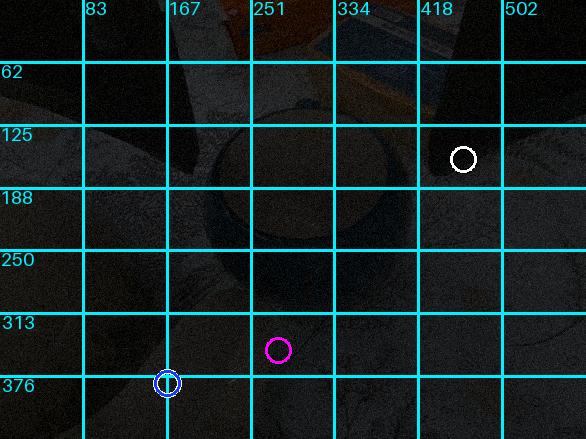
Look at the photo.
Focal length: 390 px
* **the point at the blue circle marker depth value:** 8.3 cm.
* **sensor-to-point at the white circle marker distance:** 12.1 cm.
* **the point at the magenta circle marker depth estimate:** 17.3 cm.
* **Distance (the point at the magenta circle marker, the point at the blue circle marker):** 9.5 cm.
